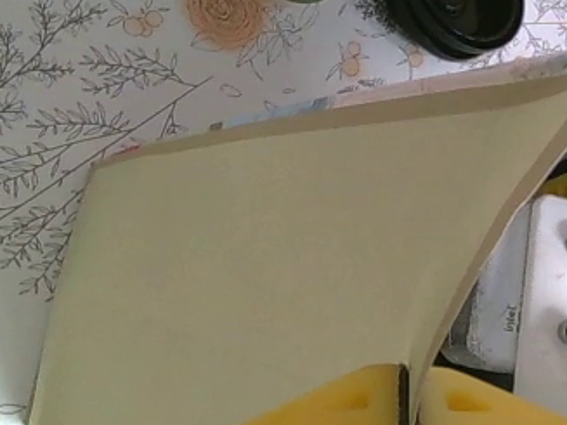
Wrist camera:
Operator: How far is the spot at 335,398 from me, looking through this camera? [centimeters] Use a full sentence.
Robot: From the viewpoint of this photo, the spot at 335,398 is 8.3 cm away.
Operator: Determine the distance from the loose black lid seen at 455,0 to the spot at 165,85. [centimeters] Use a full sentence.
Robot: The segment joining the loose black lid seen at 455,0 and the spot at 165,85 has a length of 18.3 cm.
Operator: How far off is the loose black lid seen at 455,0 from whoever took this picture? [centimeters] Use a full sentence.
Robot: The distance from the camera to the loose black lid seen at 455,0 comes out to 39.2 cm.
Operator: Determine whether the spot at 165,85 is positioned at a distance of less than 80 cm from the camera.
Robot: yes
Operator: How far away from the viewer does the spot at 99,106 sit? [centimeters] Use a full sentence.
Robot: The camera is separated from the spot at 99,106 by 31.6 cm.
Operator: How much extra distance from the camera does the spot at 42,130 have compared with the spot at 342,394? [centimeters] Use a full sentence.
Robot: Relative to the camera, the spot at 42,130 is deeper than the spot at 342,394 by 22.2 cm.
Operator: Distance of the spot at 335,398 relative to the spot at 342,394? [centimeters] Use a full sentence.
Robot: Between the spot at 342,394 and the spot at 335,398, the distance is 0.1 cm.
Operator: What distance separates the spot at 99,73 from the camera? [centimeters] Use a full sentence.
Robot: The spot at 99,73 appears at a camera distance of 31.7 cm.
